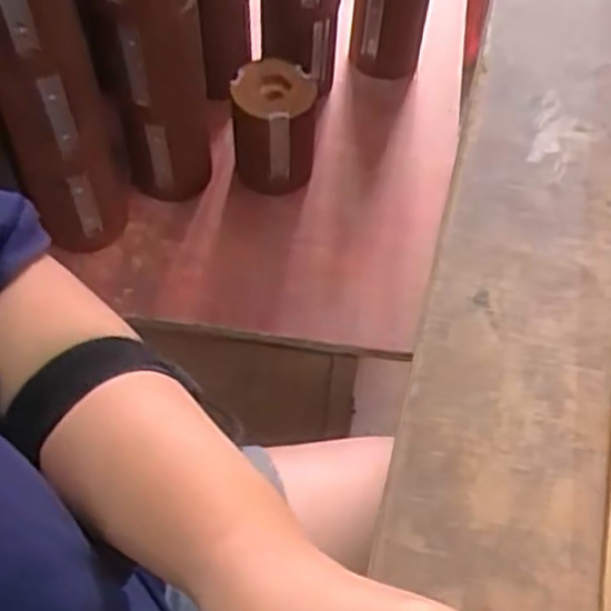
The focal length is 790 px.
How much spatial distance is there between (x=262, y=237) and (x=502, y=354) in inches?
14.51

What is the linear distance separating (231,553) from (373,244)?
0.569 m

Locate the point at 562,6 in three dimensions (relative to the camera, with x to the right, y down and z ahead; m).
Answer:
(0.197, -0.221, 0.635)

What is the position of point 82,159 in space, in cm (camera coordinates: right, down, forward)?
(-18.4, -11.5, 69.5)

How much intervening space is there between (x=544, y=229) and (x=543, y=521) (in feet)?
0.640

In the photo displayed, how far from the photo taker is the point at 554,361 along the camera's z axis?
0.467 meters

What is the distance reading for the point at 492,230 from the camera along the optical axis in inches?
20.10

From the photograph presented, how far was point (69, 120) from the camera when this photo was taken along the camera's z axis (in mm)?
657

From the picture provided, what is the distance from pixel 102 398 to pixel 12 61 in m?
0.408

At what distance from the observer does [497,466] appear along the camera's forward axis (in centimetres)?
42.7

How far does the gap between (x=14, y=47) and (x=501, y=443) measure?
1.432 feet

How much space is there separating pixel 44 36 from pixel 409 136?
1.331 ft

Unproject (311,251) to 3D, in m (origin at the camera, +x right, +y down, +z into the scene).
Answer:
(0.008, -0.046, 0.782)

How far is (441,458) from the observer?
426mm

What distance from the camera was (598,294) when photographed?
0.500 meters

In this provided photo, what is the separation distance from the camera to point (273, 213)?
32.07 inches

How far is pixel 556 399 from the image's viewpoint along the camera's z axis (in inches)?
17.76

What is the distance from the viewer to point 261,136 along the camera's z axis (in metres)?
0.762
